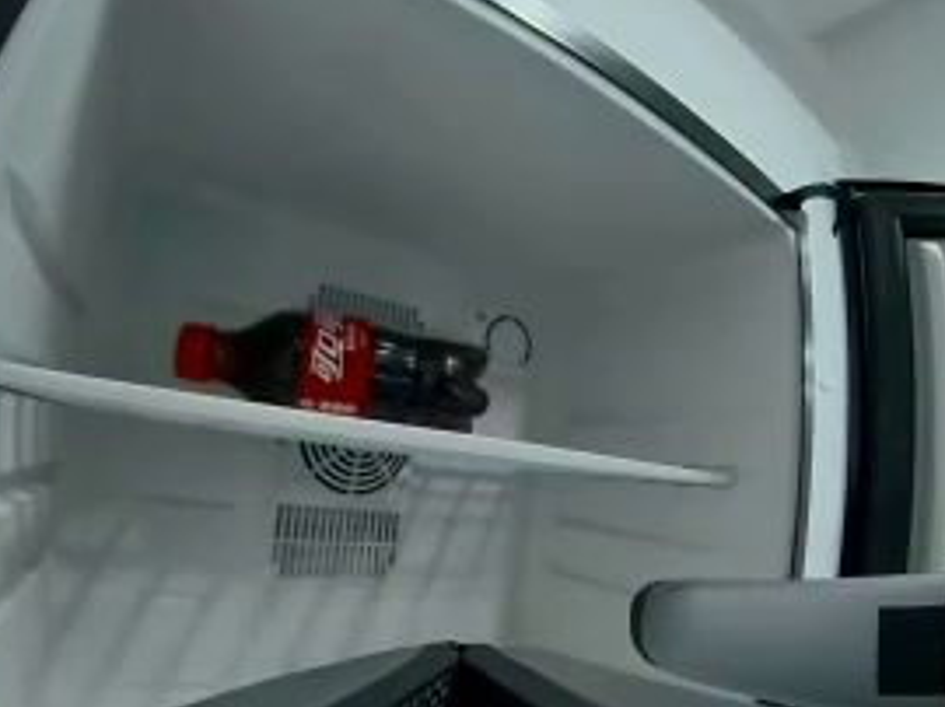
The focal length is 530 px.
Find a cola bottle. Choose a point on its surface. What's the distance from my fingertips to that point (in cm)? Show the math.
Where the fingertips would meet: at (494, 626), depth ≈ 11.0 cm
Cola bottle: at (299, 355), depth ≈ 24.0 cm
Ahead = object depth - fingertip depth = 24.0 - 11.0 = 13.0 cm
Right of the fingertips ≈ -8.2 cm
Down from the fingertips ≈ -6.7 cm
Distance = √(ahead² + right² + down²) = √(13.0² + (-8.2)² + (-6.7)²) = 16.8 cm
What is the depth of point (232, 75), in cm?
20.4
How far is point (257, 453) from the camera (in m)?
0.321
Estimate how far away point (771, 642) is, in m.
0.107
